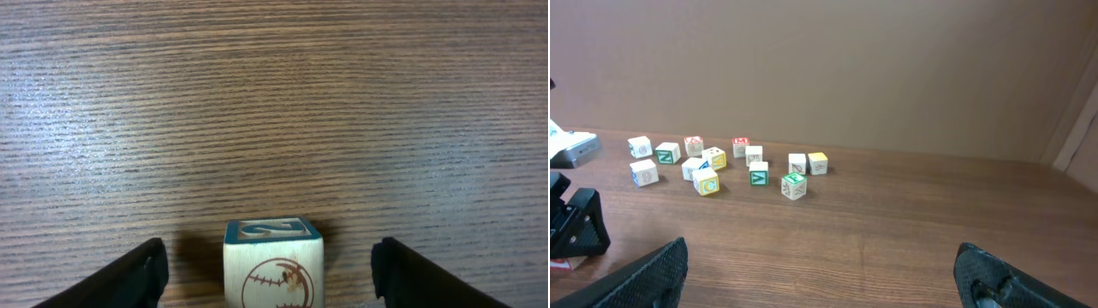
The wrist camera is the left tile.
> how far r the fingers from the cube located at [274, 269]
Estimated at 1.6 centimeters.
